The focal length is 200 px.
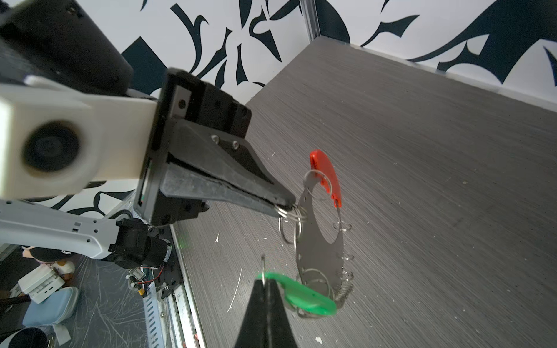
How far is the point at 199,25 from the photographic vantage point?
537mm

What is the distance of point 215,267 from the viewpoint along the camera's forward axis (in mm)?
438

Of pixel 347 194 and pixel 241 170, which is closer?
pixel 241 170

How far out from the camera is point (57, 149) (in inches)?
2.84

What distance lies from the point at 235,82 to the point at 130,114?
0.64m

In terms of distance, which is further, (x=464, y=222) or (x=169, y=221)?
(x=464, y=222)

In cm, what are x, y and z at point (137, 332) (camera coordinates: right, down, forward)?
(-32.2, 34.0, 42.7)

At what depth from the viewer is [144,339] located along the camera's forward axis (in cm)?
41.4

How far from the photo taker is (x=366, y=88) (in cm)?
51.2

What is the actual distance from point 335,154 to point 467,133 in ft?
0.75

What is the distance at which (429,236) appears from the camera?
12.90 inches

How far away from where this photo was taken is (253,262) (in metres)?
0.41

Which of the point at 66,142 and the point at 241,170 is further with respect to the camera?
the point at 241,170

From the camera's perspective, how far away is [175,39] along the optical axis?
1.713 ft

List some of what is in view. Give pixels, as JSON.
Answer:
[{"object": "keys", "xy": [305, 298]}, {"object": "keyring", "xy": [318, 251]}]

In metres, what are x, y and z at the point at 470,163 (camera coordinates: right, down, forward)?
(0.324, -0.017, 0.356)

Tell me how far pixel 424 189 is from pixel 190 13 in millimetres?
662

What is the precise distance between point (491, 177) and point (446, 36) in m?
0.29
